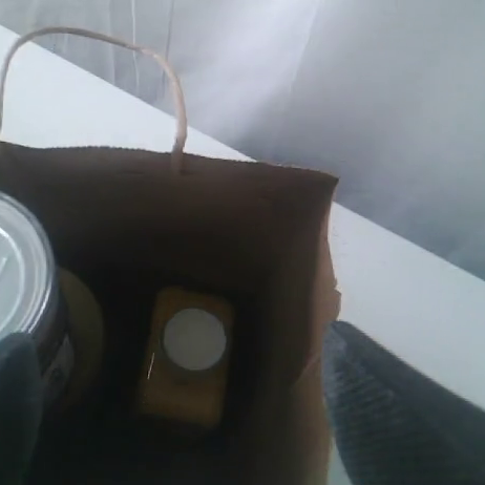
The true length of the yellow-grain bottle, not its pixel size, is 7.4 cm.
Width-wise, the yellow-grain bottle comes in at 4.8 cm.
